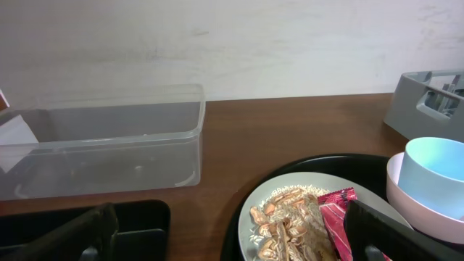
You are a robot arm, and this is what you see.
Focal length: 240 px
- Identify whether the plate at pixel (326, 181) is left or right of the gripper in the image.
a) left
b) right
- b) right
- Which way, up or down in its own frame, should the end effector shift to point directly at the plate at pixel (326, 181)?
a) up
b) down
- b) down
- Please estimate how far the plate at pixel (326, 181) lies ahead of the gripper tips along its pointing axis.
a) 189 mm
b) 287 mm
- a) 189 mm
